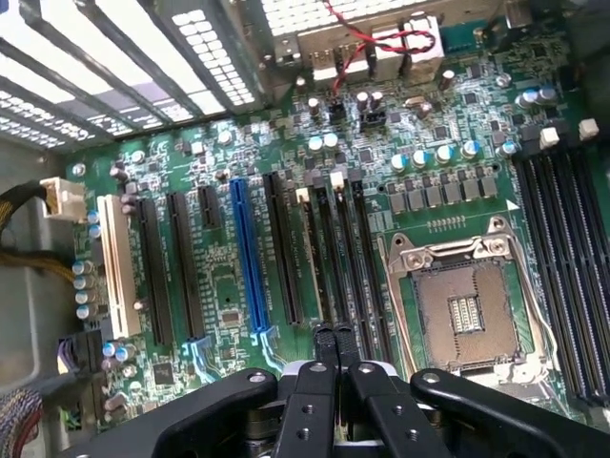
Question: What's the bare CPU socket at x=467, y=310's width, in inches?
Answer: Probably around 1.9 in.

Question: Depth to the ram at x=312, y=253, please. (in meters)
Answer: Somewhere near 0.220 m.

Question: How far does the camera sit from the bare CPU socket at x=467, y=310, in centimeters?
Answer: Depth: 21.0 cm.

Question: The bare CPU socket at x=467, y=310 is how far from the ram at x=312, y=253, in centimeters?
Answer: Around 9.3 cm.

